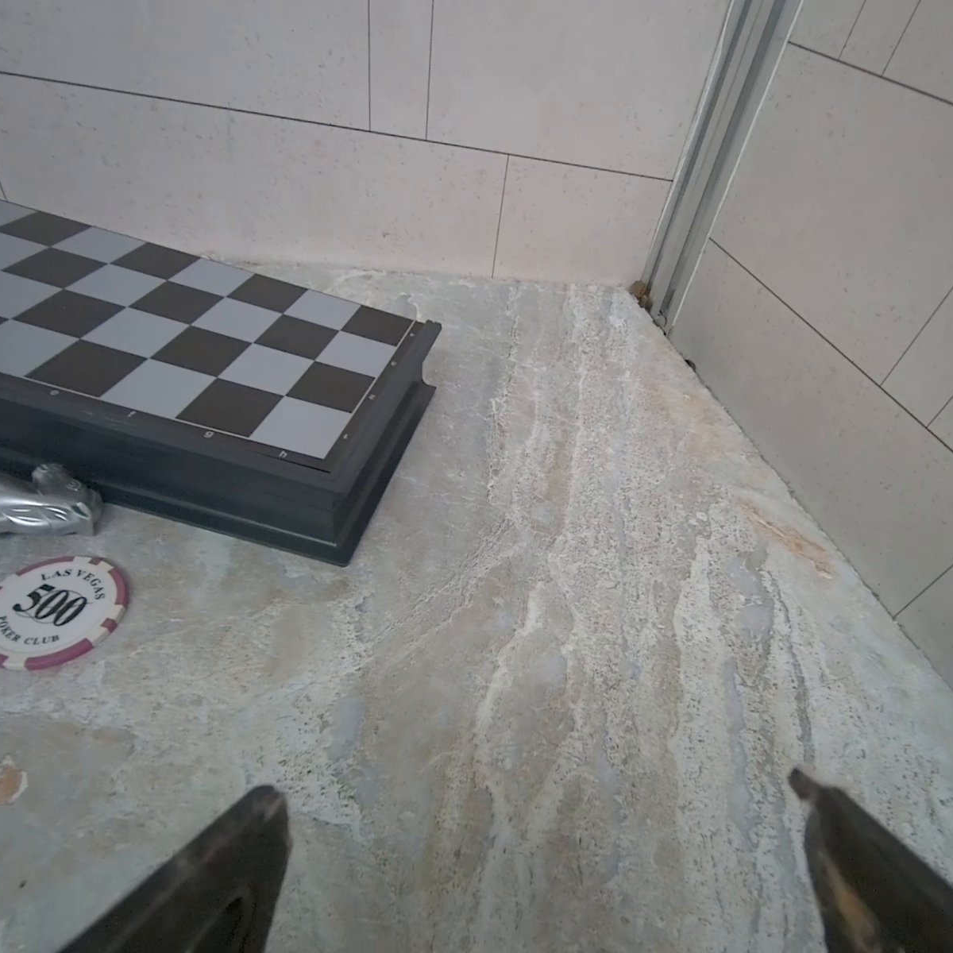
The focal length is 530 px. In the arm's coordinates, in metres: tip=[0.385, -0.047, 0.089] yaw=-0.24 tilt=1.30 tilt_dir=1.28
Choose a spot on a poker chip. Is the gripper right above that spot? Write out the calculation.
Poker chip: at (52, 609)
Where the gripper would land: (476, 933)
Offset right in the image ≈ -0.148 m
Offset up in the image ≈ 0.076 m
Image right, in the arm's axes = (cos(yaw), sin(yaw)) = (cos(-0.24), sin(-0.24)) = (0.971, -0.238)
Image up, in the arm's axes = (-sin(yaw), cos(yaw)) = (0.238, 0.971)
Move = offset right * image right + offset up * image up = -0.148 * (0.971, -0.238) + 0.076 * (0.238, 0.971) = (-0.126, 0.109) m
Target = tip + move = (0.385, -0.047) + (-0.126, 0.109) = (0.259, 0.062) m
Length of the move = sqrt((-0.126)^2 + 0.109^2) = 0.167 m
Lined up (within 0.02 m)? 0.167 >= 0.02, so no
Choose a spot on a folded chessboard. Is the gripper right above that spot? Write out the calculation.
Folded chessboard: at (113, 347)
Where the gripper would land: (476, 933)
Offset right in the image ≈ -0.164 m
Offset up in the image ≈ 0.167 m
Image right, in the arm's axes = (cos(yaw), sin(yaw)) = (cos(-0.24), sin(-0.24)) = (0.971, -0.238)
Image up, in the arm's axes = (-sin(yaw), cos(yaw)) = (0.238, 0.971)
Move = offset right * image right + offset up * image up = -0.164 * (0.971, -0.238) + 0.167 * (0.238, 0.971) = (-0.119, 0.201) m
Target = tip + move = (0.385, -0.047) + (-0.119, 0.201) = (0.266, 0.154) m
Length of the move = sqrt((-0.119)^2 + 0.201^2) = 0.234 m
Lined up (within 0.02 m)? 0.234 >= 0.02, so no
